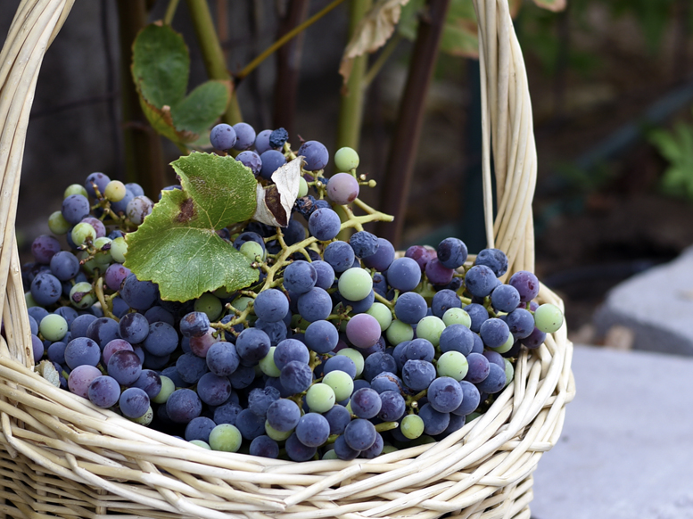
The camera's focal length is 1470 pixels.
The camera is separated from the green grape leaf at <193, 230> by 655mm.
